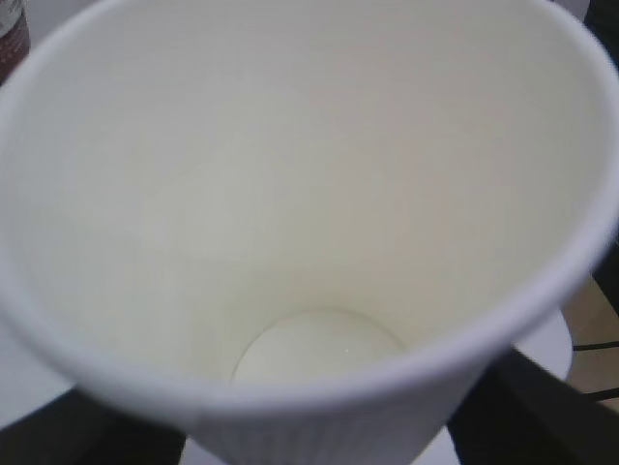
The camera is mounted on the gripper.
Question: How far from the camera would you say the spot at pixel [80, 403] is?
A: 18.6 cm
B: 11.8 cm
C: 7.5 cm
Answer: C

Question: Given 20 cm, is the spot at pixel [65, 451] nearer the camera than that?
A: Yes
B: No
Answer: A

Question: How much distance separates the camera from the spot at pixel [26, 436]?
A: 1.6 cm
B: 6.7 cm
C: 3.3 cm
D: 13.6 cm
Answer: B

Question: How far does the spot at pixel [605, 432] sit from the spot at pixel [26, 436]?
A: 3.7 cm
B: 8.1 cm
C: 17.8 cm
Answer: B

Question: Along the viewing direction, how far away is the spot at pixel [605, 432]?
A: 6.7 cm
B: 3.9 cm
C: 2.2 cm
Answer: A

